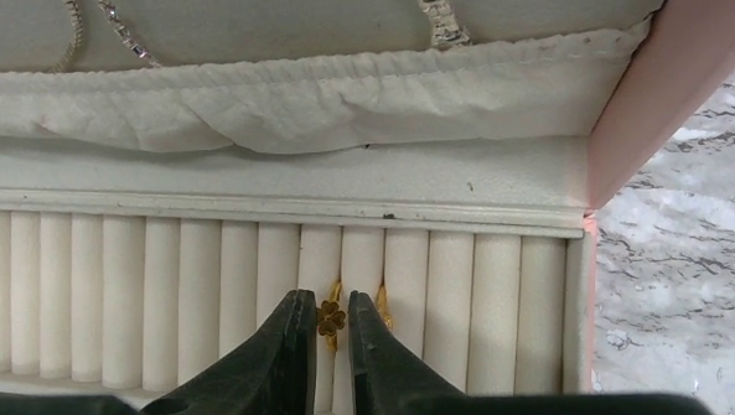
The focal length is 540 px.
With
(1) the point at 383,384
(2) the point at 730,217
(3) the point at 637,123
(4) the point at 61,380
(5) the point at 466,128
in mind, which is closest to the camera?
(1) the point at 383,384

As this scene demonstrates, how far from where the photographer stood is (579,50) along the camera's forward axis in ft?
0.317

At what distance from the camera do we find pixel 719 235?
0.675ft

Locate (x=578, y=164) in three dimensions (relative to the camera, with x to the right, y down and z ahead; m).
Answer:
(0.053, -0.011, 0.138)

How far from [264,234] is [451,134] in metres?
0.069

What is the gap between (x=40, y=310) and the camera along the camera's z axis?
0.182 metres

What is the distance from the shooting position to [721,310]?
20.4cm

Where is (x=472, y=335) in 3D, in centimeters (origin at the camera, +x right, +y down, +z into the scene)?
(3.1, 3.7, 15.6)

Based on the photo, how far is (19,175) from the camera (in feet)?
0.567

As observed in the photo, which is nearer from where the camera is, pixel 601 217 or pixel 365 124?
pixel 365 124

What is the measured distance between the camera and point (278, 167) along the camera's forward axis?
154 mm

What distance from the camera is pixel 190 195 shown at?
163mm

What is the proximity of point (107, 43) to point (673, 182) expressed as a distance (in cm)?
19.9

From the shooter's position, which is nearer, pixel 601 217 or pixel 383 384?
pixel 383 384

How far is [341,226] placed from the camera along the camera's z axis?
6.48 inches

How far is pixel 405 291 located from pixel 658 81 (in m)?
0.090

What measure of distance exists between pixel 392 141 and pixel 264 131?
1.33 inches

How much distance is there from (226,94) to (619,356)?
0.180m

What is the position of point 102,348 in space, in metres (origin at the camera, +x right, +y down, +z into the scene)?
(-0.091, 0.048, 0.177)

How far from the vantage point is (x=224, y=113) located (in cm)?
12.0

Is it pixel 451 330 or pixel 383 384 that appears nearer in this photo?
pixel 383 384

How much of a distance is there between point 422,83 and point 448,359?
8.6 cm

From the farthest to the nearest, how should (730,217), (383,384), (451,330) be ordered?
(730,217), (451,330), (383,384)
